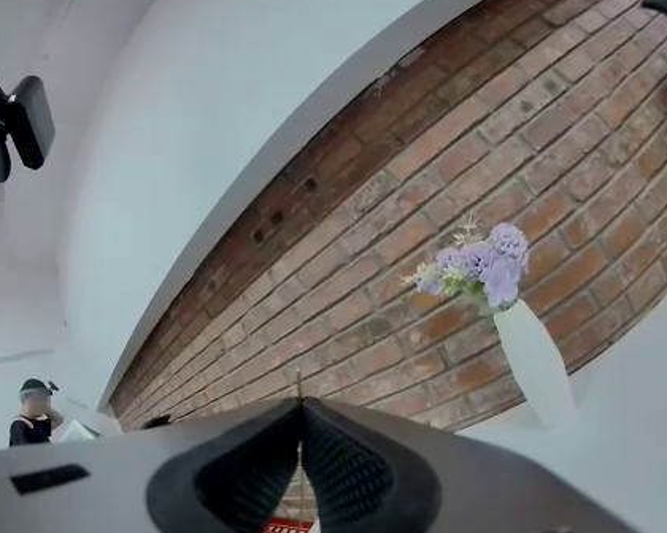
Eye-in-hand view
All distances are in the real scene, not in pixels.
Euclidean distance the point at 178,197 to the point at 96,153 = 109.0 cm.
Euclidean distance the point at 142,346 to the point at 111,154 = 97.5 cm.
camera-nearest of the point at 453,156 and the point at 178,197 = The point at 453,156.
